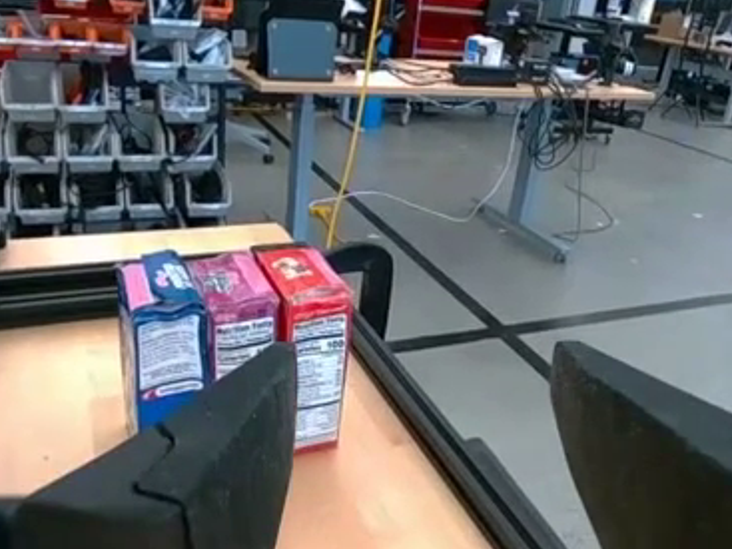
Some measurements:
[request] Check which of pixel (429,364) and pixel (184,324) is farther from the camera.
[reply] pixel (429,364)
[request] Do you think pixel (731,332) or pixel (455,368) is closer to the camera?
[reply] pixel (455,368)
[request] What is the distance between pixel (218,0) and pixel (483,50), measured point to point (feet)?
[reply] 3.7
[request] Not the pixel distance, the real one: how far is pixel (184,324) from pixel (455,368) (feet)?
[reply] 5.9
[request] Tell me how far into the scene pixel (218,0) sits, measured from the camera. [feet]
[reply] 6.6
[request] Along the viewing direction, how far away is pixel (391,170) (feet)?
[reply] 13.0
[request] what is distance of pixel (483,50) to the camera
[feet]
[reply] 8.6
